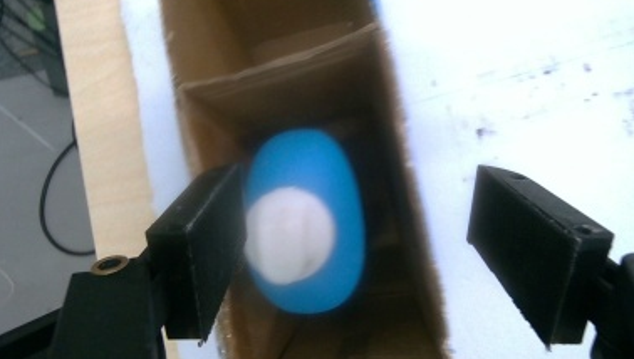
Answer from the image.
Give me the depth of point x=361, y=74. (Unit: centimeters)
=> 20.2 centimeters
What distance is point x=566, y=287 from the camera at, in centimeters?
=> 6.8 centimeters
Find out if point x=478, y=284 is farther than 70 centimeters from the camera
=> no
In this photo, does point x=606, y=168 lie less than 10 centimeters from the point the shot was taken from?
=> no
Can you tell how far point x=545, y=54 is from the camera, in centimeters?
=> 30.2 centimeters
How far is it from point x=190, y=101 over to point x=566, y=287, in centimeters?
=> 16.0 centimeters
